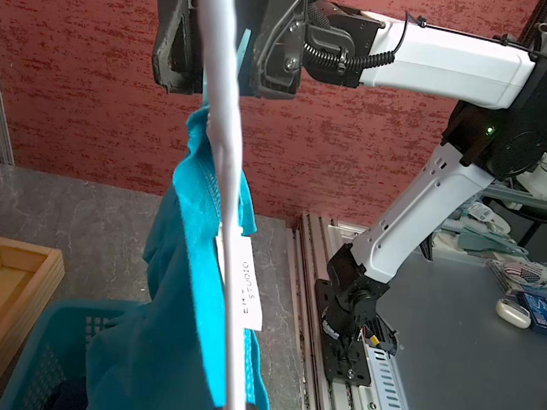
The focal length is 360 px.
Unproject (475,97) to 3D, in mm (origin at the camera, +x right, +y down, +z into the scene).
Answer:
(209, -105, 413)

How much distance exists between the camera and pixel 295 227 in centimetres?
93.2

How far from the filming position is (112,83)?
73.5 centimetres

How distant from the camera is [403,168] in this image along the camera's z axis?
2.809ft

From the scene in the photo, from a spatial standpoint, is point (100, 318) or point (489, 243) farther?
point (489, 243)

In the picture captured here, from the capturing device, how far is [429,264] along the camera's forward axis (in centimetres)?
88.2

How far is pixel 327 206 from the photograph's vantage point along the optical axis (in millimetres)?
904

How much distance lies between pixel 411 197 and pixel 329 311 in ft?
0.748

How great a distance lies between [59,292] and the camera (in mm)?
557

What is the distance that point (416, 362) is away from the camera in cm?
64.8

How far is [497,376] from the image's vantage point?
26.36 inches

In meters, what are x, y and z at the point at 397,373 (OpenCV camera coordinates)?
(0.199, 0.260, 0.618)

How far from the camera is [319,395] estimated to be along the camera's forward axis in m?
0.555

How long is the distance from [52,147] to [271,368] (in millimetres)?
677

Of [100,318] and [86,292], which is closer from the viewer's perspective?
[100,318]

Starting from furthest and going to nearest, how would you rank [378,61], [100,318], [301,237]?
[301,237], [100,318], [378,61]

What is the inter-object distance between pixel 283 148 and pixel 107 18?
1.394ft

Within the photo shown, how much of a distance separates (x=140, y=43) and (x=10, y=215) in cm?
40.3

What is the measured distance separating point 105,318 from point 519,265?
2.905 feet

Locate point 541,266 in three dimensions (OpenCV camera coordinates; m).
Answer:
(0.600, 0.132, 0.896)

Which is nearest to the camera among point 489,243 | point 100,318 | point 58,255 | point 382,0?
point 100,318

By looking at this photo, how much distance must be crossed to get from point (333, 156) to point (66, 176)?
25.19 inches
